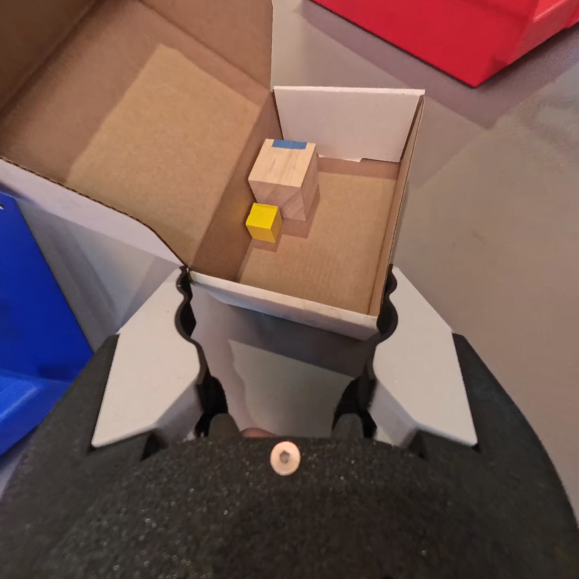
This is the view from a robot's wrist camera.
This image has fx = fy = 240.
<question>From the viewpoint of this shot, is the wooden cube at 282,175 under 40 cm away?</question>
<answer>yep</answer>
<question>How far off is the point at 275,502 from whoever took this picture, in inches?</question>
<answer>The distance from the camera to the point at 275,502 is 1.7 in.</answer>
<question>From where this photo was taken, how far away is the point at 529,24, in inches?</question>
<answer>The depth of the point at 529,24 is 6.5 in.</answer>
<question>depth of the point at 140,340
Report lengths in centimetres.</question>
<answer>Measured from the camera, the point at 140,340 is 8.2 cm away.</answer>
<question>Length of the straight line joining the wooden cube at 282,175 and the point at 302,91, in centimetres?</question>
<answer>Straight-line distance, the wooden cube at 282,175 to the point at 302,91: 6.4 cm.</answer>
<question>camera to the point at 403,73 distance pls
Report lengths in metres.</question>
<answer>In camera coordinates, the point at 403,73 has a depth of 0.237 m.</answer>
